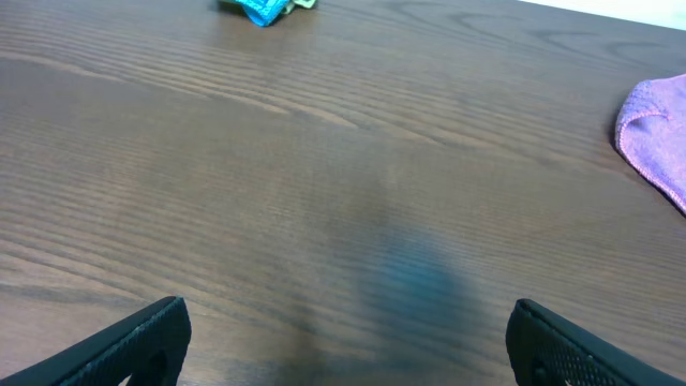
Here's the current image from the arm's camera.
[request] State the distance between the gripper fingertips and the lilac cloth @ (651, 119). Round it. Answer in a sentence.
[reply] Distance from the claw tips to the lilac cloth @ (651, 119) is estimated at 17 inches.
